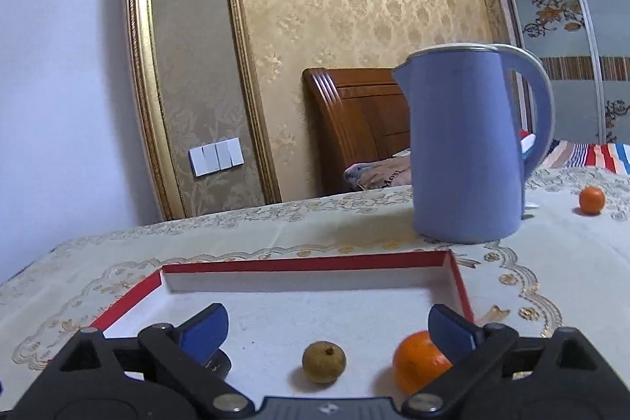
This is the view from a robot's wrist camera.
Give me the width of the small brown fruit at (324, 362), please. In centimeters, please. Format: JSON
Answer:
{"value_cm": 2.9}
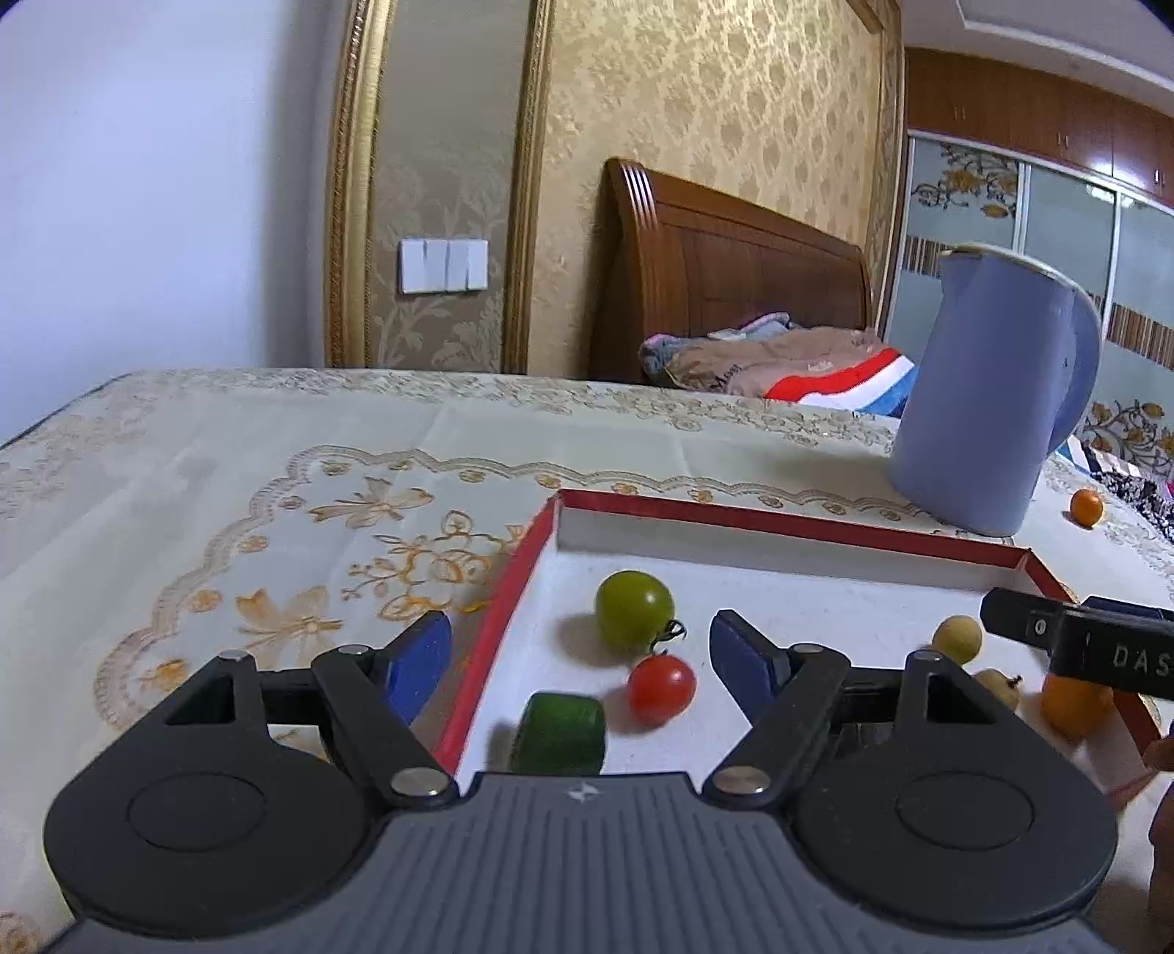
Give me the width of the green tomato at (634, 608), please. In centimeters, please. Format: JSON
Answer:
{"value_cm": 3.4}
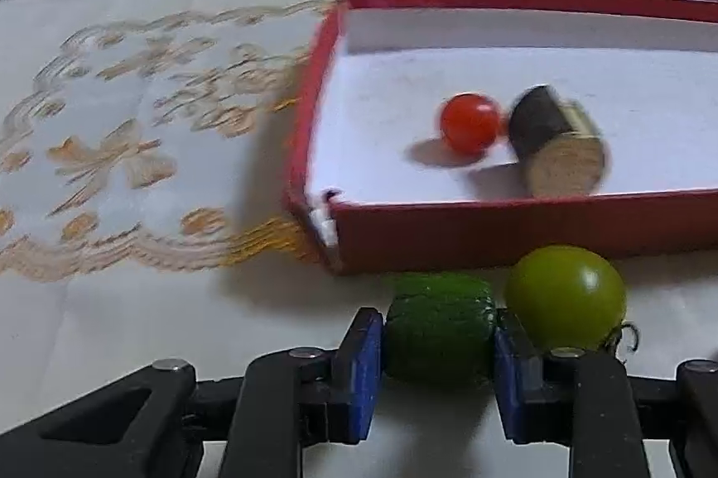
Give me the width of the red tomato at (468, 123), please. In centimeters, please. Format: JSON
Answer:
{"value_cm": 2.8}
